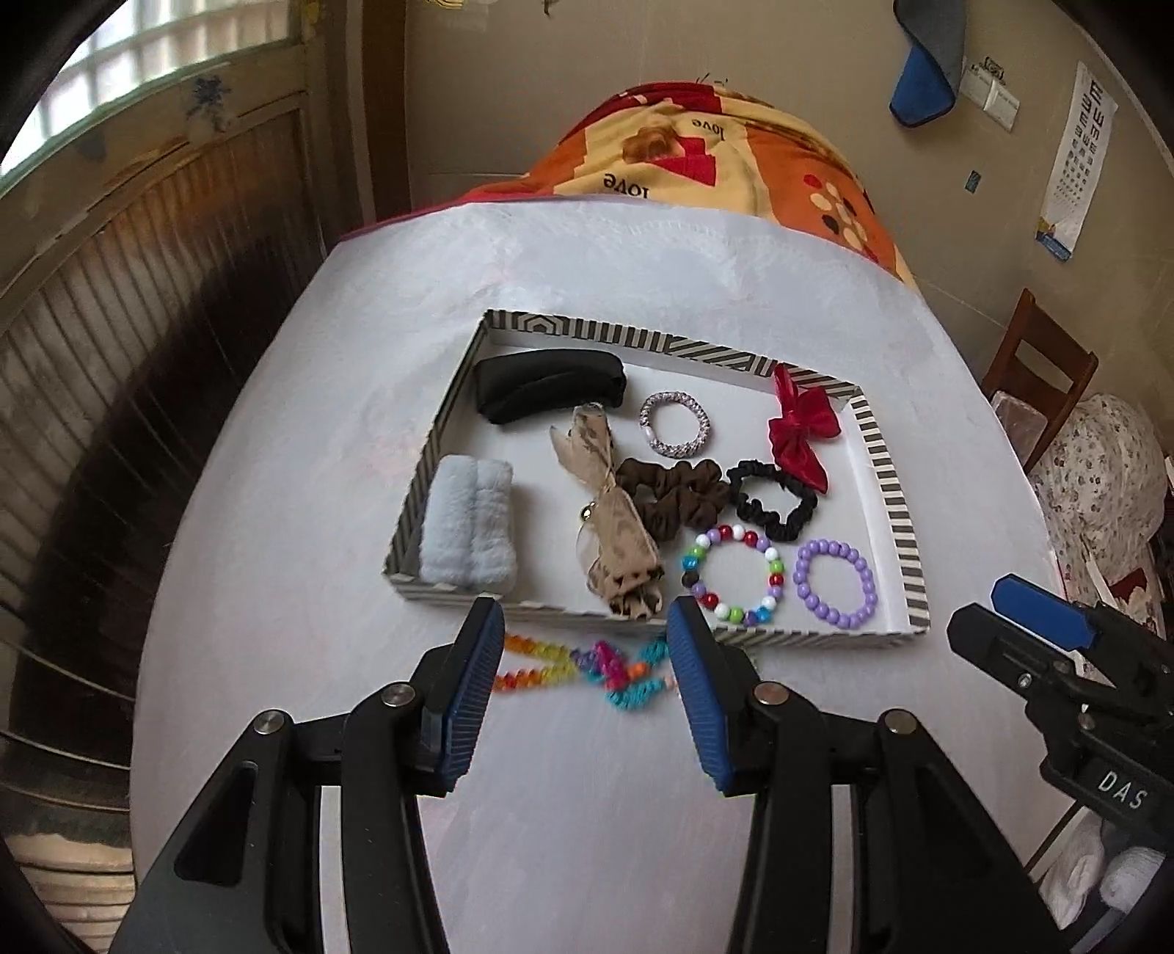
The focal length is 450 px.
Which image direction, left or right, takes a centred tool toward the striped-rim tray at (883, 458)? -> right
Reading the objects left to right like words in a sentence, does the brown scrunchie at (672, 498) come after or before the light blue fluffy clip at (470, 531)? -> after
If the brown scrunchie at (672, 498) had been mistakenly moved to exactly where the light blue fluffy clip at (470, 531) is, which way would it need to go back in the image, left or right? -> right
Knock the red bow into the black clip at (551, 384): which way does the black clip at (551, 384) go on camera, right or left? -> left
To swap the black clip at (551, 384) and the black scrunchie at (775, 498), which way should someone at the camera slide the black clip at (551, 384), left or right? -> right
